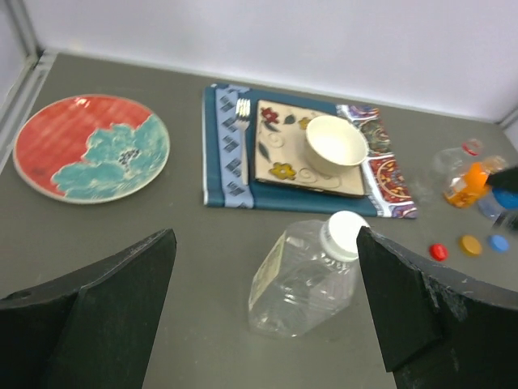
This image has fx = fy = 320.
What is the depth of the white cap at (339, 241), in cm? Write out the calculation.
Real size: about 4.2 cm
Endpoints: (334, 258), (350, 212)
Size in pixels = sqrt((350 - 334)^2 + (258 - 212)^2) = 49 px
Distance from the camera = focal length * real size / size in pixels = 320 * 4.2 / 49 = 27.4 cm
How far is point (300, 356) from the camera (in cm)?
41.4
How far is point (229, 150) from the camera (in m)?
0.58
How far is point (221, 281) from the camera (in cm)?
44.3
